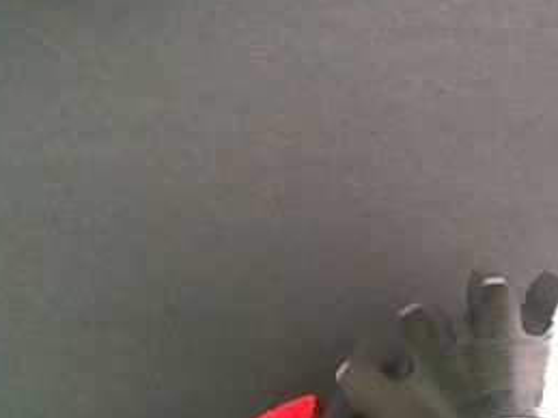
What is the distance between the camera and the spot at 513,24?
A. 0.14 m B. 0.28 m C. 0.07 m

A. 0.14 m

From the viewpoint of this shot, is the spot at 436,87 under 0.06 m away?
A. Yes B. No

B. No

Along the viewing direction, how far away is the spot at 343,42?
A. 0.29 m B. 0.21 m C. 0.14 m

C. 0.14 m

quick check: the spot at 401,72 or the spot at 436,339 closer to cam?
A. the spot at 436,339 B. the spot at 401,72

A. the spot at 436,339

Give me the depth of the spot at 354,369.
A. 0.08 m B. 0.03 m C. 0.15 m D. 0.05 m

A. 0.08 m

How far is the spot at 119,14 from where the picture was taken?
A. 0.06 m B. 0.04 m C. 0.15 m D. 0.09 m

C. 0.15 m

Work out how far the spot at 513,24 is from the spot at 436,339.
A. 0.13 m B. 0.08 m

B. 0.08 m

